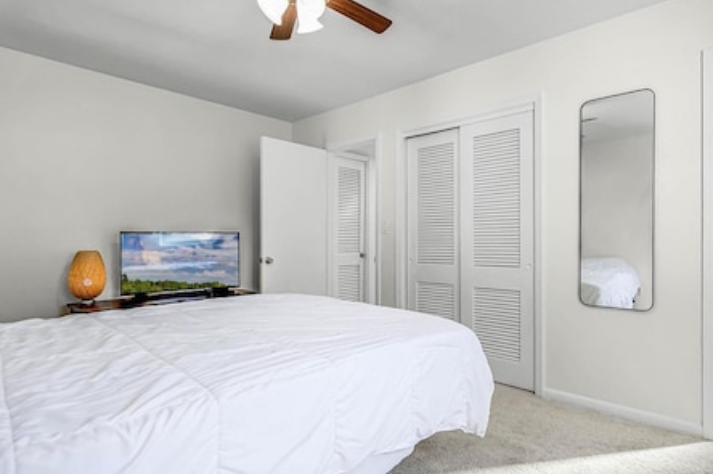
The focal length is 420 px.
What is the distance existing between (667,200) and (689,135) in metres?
0.39

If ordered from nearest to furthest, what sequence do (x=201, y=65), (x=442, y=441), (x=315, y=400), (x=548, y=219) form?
(x=315, y=400)
(x=442, y=441)
(x=548, y=219)
(x=201, y=65)

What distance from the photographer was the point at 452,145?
369cm

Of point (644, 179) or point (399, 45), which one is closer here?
point (644, 179)

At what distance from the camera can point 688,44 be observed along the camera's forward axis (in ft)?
7.70

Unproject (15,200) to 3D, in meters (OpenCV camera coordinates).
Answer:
(-2.53, -0.27, 3.47)

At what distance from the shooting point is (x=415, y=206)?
397cm

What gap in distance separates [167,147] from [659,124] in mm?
4031

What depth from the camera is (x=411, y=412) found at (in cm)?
161

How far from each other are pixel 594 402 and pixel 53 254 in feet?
13.8

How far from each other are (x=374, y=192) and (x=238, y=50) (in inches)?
79.4

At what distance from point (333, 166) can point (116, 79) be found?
2075 mm

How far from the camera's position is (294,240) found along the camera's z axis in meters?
4.39

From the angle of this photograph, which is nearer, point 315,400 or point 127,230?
point 315,400

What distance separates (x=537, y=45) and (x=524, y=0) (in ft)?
2.01

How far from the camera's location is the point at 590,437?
228cm

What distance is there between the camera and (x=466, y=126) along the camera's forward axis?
355 centimetres

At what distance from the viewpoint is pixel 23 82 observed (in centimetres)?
351

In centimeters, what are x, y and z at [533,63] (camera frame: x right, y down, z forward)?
(133, -128, 305)

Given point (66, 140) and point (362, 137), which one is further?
point (362, 137)

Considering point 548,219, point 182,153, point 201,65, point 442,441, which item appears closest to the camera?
point 442,441

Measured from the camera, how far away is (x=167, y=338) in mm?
1755

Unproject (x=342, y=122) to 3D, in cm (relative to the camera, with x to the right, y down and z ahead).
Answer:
(-12, -121, 461)
